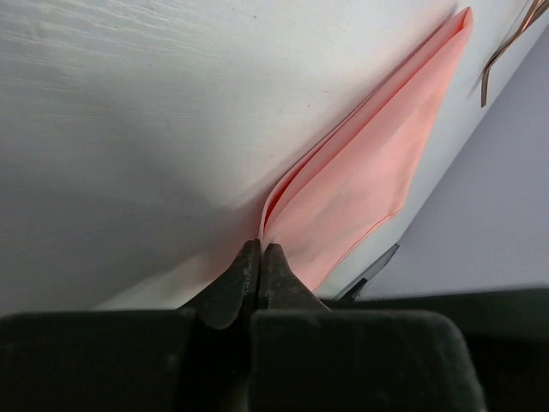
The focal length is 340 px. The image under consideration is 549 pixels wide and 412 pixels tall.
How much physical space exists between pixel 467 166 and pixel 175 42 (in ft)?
2.557

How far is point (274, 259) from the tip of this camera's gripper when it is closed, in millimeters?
34

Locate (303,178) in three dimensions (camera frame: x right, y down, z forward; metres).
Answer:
(0.013, -0.016, 0.162)

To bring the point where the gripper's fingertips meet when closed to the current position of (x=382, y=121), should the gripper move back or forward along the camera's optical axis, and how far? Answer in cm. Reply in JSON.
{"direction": "forward", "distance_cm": 4.1}

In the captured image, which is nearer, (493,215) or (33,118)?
(33,118)

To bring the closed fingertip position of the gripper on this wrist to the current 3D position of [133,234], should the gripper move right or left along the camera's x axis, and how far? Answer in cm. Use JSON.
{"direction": "left", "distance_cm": 3.8}

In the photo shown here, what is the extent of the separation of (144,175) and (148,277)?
4.7 centimetres

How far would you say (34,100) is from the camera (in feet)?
0.203

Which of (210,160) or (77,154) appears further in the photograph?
(210,160)

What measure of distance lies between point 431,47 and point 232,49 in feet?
0.502

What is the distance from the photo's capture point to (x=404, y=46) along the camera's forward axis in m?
0.174

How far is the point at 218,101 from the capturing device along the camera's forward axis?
98 mm

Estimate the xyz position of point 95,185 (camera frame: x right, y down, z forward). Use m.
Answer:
(-0.045, -0.006, 0.083)

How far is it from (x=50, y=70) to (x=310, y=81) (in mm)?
89

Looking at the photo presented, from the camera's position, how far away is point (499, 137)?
26.57 inches

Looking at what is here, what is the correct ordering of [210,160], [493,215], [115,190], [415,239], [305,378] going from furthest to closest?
[415,239] > [493,215] > [210,160] > [115,190] > [305,378]

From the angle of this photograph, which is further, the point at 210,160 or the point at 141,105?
the point at 210,160

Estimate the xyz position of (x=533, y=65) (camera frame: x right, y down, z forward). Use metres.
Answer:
(0.479, -0.270, 0.619)

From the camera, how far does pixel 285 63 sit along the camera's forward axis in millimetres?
110

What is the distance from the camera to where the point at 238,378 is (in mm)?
62

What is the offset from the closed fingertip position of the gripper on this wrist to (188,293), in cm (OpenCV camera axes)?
(-3.5, 2.2, 0.5)

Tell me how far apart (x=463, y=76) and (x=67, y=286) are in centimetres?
36.0

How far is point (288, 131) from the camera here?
0.449 ft

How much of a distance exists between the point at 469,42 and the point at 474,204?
0.556 m

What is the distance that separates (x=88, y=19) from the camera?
6.1 centimetres

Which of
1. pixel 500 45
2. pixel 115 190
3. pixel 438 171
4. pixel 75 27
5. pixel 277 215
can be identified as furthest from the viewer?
pixel 438 171

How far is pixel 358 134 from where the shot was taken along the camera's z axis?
0.180 meters
